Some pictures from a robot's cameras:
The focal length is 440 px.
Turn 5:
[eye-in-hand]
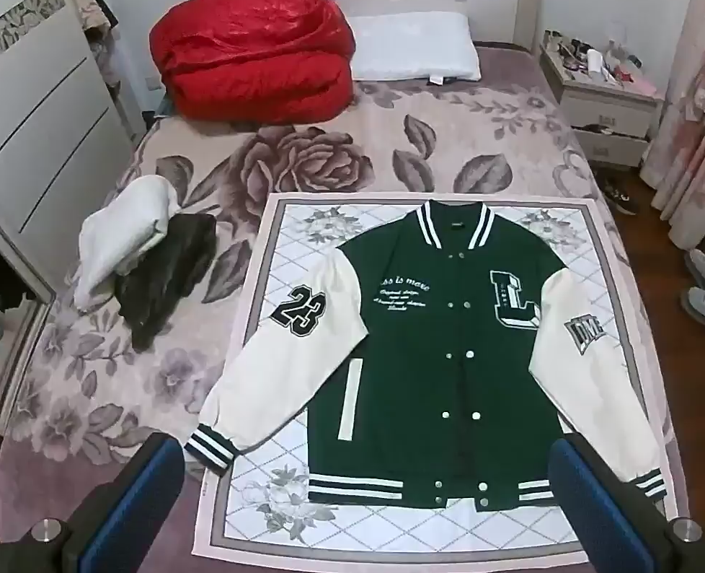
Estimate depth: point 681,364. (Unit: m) 1.180 m
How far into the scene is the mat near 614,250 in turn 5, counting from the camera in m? 0.917 m
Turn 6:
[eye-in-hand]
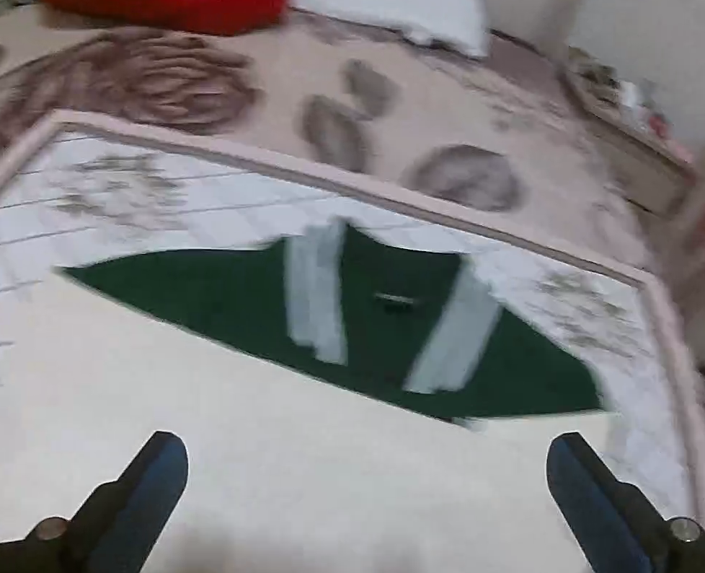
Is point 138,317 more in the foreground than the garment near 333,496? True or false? false
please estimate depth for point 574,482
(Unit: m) 0.086 m
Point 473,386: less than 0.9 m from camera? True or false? true
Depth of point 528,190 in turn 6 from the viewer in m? 0.597 m
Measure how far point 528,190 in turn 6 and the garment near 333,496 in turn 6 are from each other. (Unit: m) 0.507 m
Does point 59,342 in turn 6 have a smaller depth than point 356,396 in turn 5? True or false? true
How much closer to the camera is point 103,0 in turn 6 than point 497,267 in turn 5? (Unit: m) 0.310 m
